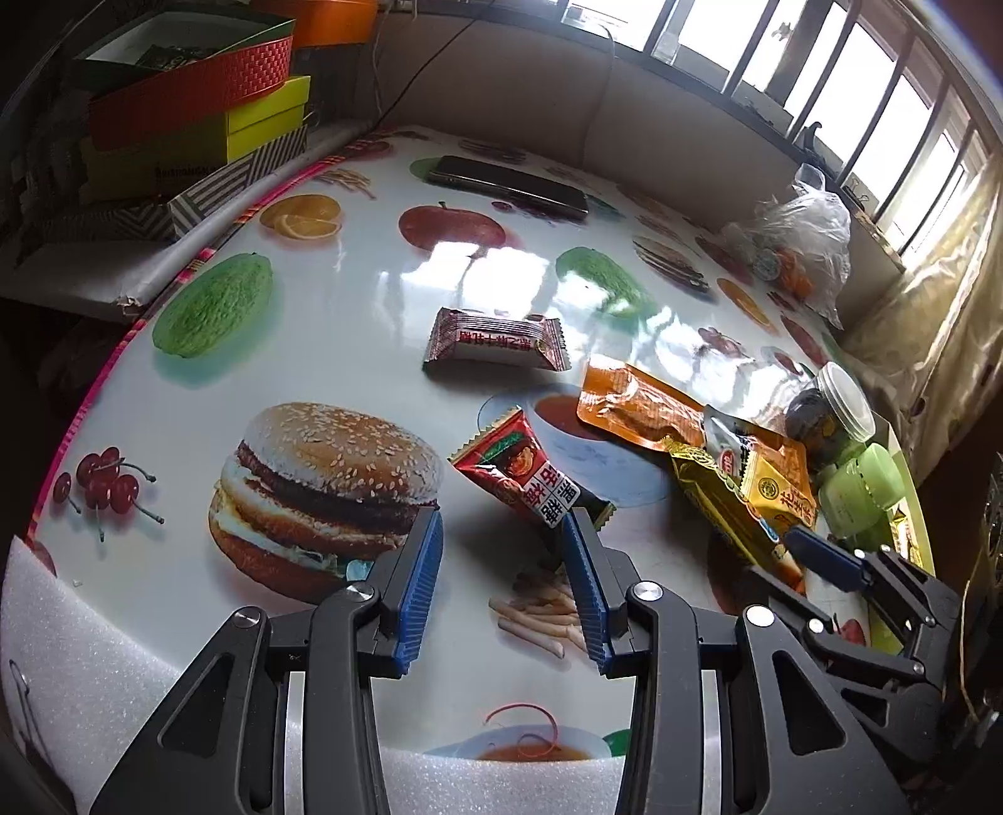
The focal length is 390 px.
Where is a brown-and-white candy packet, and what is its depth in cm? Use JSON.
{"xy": [496, 340], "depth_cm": 18.5}
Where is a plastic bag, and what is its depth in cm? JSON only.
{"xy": [803, 245], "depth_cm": 37.6}
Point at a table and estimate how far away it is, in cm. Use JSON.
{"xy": [351, 326], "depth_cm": 18.6}
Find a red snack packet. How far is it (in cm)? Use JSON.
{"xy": [524, 467], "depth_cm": 14.3}
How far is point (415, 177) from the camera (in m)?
0.31
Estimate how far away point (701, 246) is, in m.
0.42
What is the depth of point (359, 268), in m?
0.21
